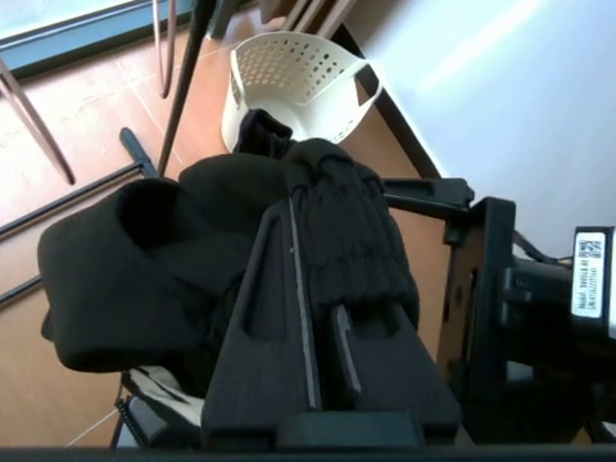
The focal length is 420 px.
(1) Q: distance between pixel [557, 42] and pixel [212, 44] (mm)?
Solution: 1087 mm
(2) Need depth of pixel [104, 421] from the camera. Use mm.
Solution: 1071 mm
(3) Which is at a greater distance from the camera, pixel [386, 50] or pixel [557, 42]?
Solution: pixel [386, 50]
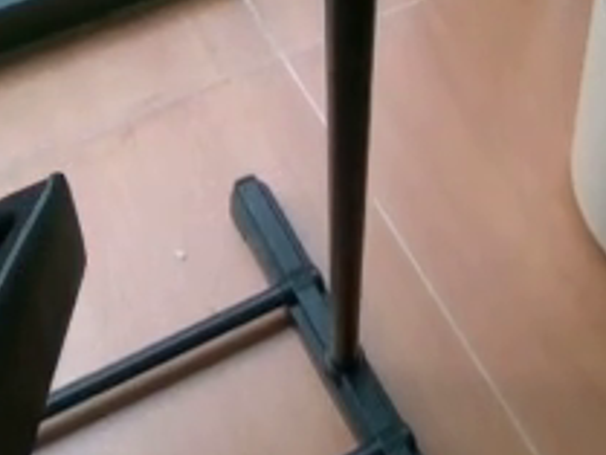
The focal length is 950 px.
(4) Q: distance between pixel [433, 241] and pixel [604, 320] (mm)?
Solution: 173 mm
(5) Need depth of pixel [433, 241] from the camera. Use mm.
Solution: 891 mm
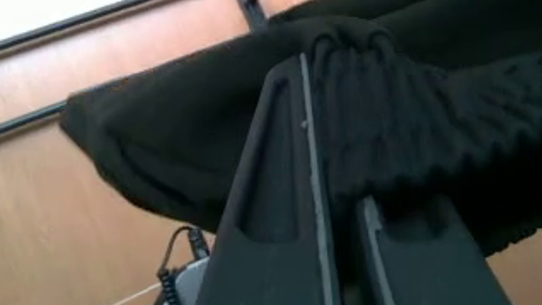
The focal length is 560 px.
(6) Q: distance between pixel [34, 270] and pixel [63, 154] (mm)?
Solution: 232 mm
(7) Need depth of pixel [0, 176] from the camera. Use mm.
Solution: 1123 mm
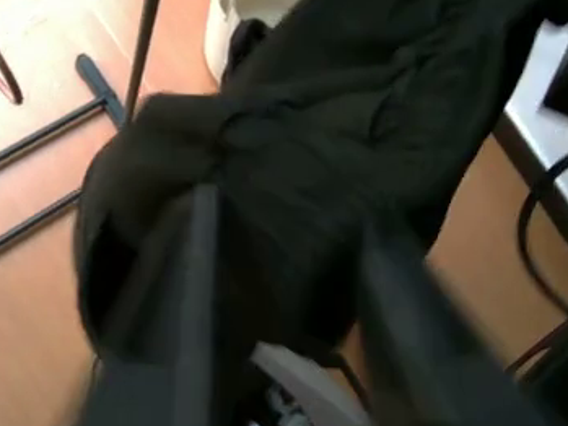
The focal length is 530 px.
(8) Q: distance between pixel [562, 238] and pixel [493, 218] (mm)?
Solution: 242 mm
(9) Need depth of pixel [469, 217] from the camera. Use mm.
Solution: 1561 mm
